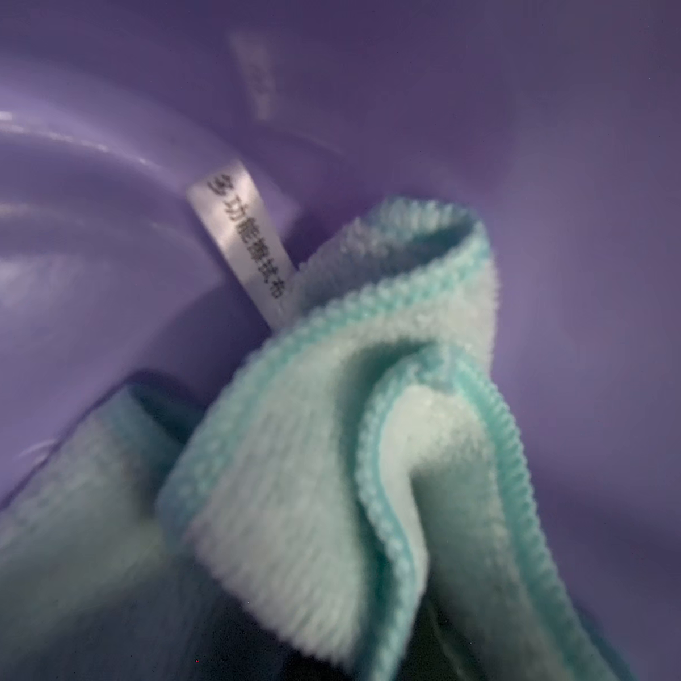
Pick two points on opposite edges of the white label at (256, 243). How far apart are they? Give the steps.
True size ≈ 1.3 cm
Edges: (227, 261), (276, 231)
Apparent size = √((276 - 227)² + (261 - 231)²) = 57 px
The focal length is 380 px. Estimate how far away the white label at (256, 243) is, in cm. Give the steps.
Distance = focal length · true size / apparent size = 380 · 1.3 / 57 = 8.7 cm
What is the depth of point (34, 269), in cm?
7.0
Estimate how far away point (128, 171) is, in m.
0.07
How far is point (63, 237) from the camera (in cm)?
7.1
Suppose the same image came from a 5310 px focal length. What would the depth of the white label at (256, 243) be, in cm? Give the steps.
Distance = focal length · true size / apparent size = 5310 · 1.3 / 57 = 121.1 cm
